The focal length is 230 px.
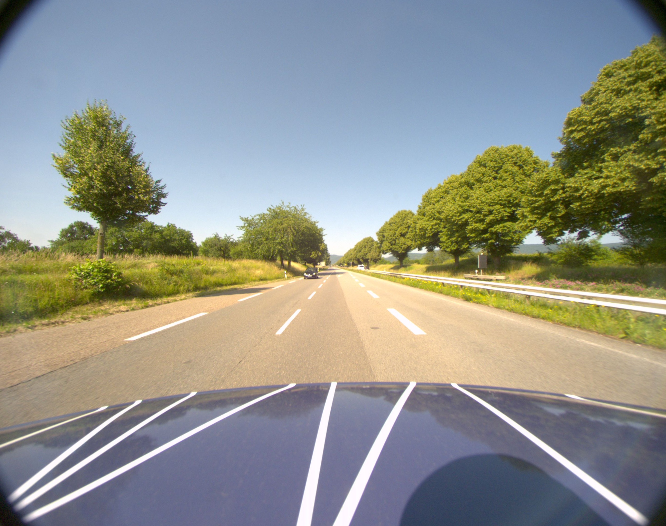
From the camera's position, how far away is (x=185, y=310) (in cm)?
963

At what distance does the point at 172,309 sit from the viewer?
32.7ft

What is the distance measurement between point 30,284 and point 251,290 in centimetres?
997

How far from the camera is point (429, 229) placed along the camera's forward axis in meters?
37.1

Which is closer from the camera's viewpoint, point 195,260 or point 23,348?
point 23,348

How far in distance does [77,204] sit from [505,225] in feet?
106

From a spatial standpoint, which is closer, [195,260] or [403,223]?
[195,260]

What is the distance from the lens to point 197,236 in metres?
71.8

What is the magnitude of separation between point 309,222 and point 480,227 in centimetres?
2234

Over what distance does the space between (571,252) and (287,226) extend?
36.3 m

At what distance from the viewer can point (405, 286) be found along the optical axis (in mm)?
16522

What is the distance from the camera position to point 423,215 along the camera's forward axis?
137 feet

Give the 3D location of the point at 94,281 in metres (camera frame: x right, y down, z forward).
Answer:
(-10.27, 0.69, 10.02)

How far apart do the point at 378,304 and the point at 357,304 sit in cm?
86

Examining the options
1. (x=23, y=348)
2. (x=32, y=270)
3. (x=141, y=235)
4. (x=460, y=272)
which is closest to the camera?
(x=23, y=348)

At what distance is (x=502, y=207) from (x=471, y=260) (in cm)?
2633

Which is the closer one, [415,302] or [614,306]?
[614,306]

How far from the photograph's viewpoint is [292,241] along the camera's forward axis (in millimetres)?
33916

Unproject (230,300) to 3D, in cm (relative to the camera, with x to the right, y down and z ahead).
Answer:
(-545, 183, 1228)

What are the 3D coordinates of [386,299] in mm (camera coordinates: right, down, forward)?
(2425, 1588, 10910)

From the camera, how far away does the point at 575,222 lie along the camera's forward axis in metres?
18.8

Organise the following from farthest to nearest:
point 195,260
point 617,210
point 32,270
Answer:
1. point 195,260
2. point 617,210
3. point 32,270

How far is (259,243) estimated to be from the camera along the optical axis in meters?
36.5
